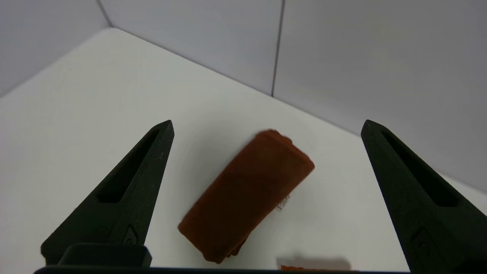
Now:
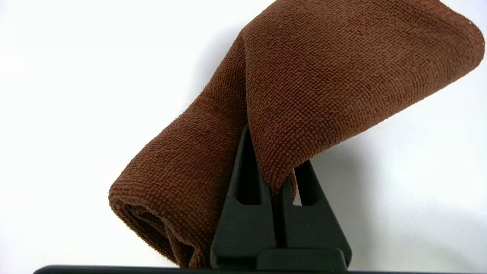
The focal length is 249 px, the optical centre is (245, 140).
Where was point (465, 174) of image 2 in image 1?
[334, 204]
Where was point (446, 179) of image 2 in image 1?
[327, 208]
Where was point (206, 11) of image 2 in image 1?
[210, 146]
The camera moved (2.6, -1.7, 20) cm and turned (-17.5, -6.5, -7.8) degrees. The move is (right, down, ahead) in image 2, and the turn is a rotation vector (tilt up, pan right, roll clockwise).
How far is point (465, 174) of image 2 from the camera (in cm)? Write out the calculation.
Match in image 1: (334, 204)
Lens distortion: small
With the camera's turn undone = (334, 204) rotated by (17.5, 6.5, 7.8) degrees = (359, 141)
Disparity in x = 359 − 465 = -106 px
Pixels from centre = 359 − 245 = 114 px
Depth = (focal length × move right − pixels from centre × move ahead) ÷ disparity = (249 × 2.6 − 114 × 20) ÷ (-106) = (647.4 − 2280) ÷ (-106) = -1632.6 ÷ (-106) = 15.4 cm
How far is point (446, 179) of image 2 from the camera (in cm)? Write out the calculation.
Match in image 1: (327, 208)
Lens distortion: small
With the camera's turn undone = (327, 208) rotated by (17.5, 6.5, 7.8) degrees = (350, 144)
Disparity in x = 350 − 446 = -96 px
Pixels from centre = 350 − 245 = 105 px
Depth = (focal length × move right − pixels from centre × move ahead) ÷ disparity = (249 × 2.6 − 105 × 20) ÷ (-96) = (647.4 − 2100) ÷ (-96) = -1452.6 ÷ (-96) = 15.1 cm
